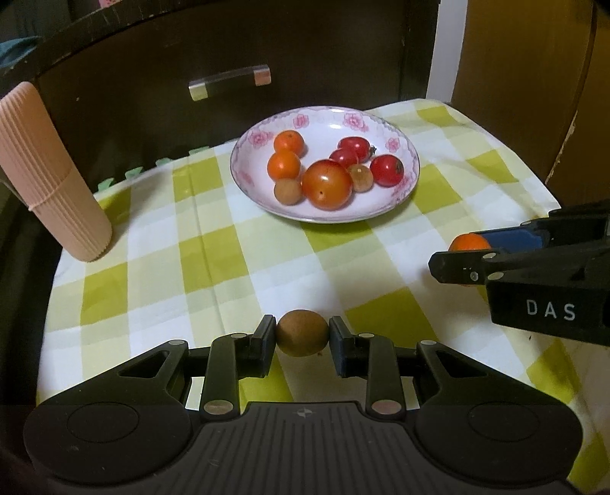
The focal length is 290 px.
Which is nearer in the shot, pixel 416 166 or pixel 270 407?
pixel 270 407

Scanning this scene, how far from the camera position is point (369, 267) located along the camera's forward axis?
231 mm

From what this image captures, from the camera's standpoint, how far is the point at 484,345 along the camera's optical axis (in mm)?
186

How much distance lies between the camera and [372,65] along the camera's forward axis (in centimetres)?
30.2

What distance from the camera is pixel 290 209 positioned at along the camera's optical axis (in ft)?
0.83

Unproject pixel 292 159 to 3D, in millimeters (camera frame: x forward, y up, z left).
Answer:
(259, 94, 11)

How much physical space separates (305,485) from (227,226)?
0.795 feet

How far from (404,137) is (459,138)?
0.11 metres

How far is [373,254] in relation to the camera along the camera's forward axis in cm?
23.7

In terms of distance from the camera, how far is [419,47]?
0.938 feet

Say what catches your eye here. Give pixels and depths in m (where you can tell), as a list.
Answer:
- small brown round fruit (302,332): 0.142 m
- white floral plate (383,125): 0.291 m
- ribbed pink cylinder (46,179)

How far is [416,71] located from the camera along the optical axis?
0.32 metres

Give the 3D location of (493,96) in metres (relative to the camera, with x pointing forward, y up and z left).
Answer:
(0.612, 0.488, -0.569)

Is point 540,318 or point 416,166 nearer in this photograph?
point 540,318

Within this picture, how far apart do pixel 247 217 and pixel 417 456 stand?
0.25 m

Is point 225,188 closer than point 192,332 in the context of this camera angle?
No

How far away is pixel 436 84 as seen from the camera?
75.4 cm

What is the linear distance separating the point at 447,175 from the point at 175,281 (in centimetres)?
30.0
